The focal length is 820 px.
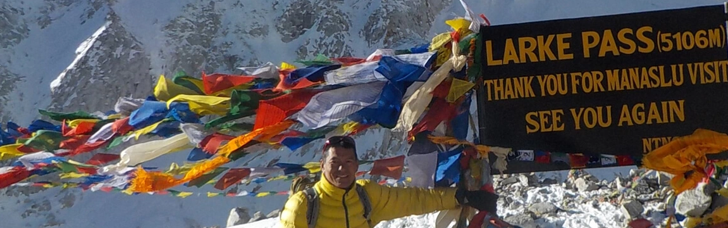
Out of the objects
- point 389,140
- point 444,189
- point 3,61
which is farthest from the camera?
point 3,61

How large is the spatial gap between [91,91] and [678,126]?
2111 cm

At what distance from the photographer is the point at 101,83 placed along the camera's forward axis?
23.3 metres

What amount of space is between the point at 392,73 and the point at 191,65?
1982 centimetres

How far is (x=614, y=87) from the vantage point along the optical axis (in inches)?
159

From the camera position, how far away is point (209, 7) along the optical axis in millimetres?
24927

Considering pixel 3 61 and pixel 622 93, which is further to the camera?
pixel 3 61

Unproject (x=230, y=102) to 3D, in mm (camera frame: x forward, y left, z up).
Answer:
(4603, 723, 60)

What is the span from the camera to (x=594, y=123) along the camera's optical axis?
407 cm

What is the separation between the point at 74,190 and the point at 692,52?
60.3 ft

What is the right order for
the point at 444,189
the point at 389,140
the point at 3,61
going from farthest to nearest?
the point at 3,61 → the point at 389,140 → the point at 444,189

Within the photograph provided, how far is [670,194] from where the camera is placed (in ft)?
27.2

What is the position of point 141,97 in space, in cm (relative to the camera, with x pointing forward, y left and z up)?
(2223, 577, 43)

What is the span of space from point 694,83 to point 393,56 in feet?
5.15

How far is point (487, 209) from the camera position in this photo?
414 centimetres

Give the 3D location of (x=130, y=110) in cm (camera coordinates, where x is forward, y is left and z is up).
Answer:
(512, 139, 2)

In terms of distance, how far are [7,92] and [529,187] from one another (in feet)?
58.0

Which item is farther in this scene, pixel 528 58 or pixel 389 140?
pixel 389 140

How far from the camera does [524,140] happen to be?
4.13m

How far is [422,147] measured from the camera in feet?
14.2

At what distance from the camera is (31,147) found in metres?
5.33

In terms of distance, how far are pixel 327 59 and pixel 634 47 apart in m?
1.74

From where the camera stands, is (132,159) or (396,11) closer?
(132,159)
